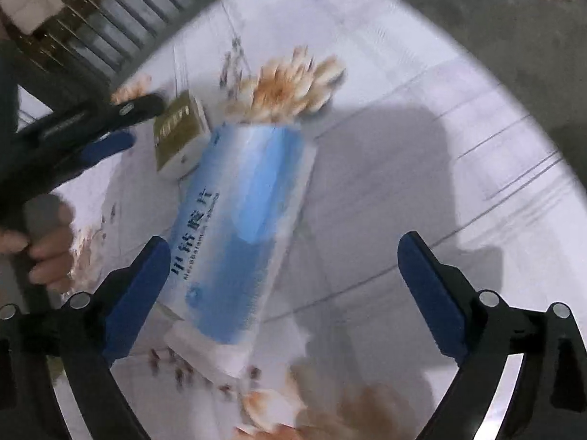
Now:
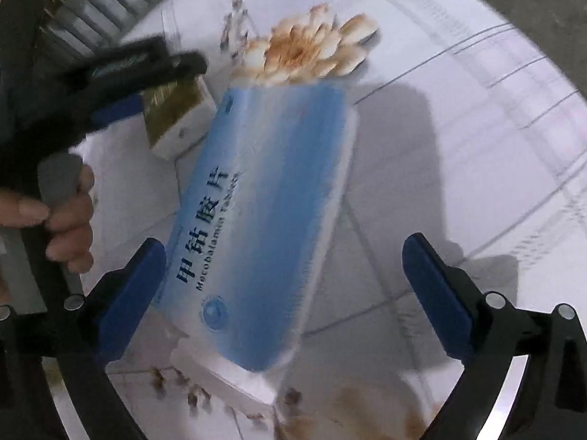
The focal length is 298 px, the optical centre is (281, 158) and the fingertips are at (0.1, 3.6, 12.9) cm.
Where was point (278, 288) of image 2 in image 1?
[242, 284]
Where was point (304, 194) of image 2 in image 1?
[263, 212]
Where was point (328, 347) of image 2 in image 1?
[281, 332]
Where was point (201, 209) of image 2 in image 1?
[191, 219]
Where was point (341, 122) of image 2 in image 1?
[297, 156]
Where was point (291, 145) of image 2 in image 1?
[256, 173]
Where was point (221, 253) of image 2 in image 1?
[202, 253]
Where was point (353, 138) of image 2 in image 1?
[310, 166]
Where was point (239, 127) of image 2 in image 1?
[221, 158]
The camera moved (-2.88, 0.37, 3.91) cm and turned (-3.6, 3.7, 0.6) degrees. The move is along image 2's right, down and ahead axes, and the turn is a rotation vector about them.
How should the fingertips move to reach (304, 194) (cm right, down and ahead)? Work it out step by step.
Same point in image 1: (263, 212)
Lens distortion: small
Without the rotation = (263, 212) rotated by (3.6, -3.7, -0.6) degrees = (244, 193)
Disparity in x = 244 - 304 = -60 px
Pixels from centre = 244 - 281 = -37 px
Depth = (focal length * move right - pixels from centre * move ahead) / disparity = (298 * (-2.88) - (-37) * 3.91) / (-60) = (-858.24 - (-144.67)) / (-60) = -713.57 / (-60) = 11.9 cm
Right of the camera = (x - centre x) * depth / focal length = (304 - 281) * 11.9 / 298 = 0.9 cm
Down from the camera = (y - centre y) * depth / focal length = (194 - 158) * 11.9 / 298 = 1.4 cm
Offset = (right, down, depth) - fingertips = (0.9, 1.4, 11.9) - (0.1, 3.6, 12.9) = (0.8, -2.2, -1.0) cm
Is that point where the fingertips would close? no
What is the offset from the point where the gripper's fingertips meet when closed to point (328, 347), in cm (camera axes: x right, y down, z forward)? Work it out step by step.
Same point in image 1: (281, 332)
Lens distortion: too large to triangulate
Estimated depth ~ 11.2 cm
Right of the camera ~ 2.1 cm
Down from the camera ~ 8.4 cm
Offset = (right, down, depth) - fingertips = (2.1, 8.4, 11.2) - (0.1, 3.6, 12.9) = (2.0, 4.8, -1.7) cm
Is that point where the fingertips would close? no
